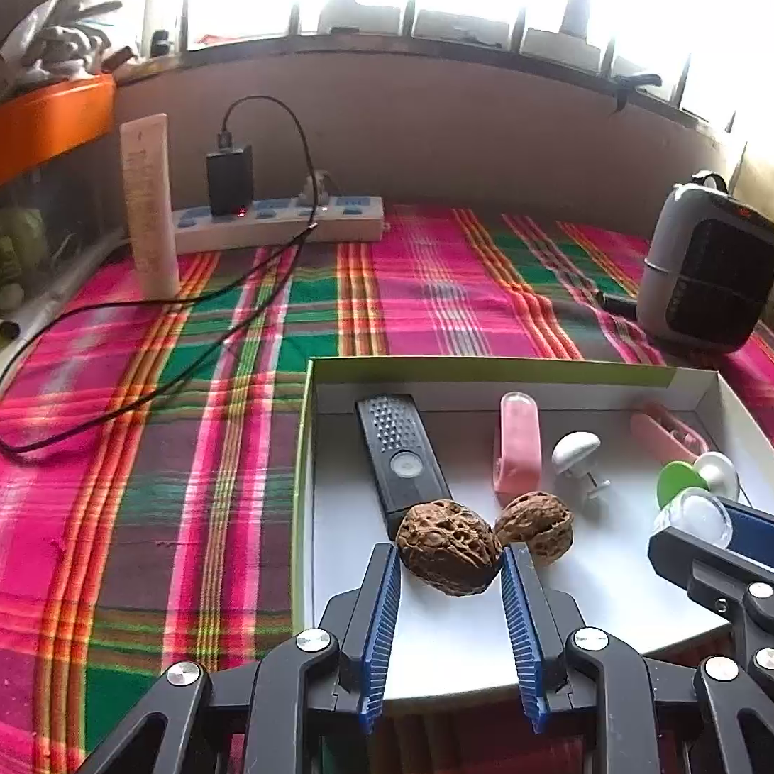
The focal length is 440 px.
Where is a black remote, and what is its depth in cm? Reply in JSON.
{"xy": [408, 476], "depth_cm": 16.5}
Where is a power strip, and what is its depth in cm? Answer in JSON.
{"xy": [349, 216], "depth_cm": 35.1}
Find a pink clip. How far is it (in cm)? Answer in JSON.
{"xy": [656, 428], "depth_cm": 21.7}
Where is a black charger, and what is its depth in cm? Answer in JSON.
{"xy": [227, 165], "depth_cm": 30.2}
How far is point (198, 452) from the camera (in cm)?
18.6
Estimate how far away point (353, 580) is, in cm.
15.5
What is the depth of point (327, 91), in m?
0.371
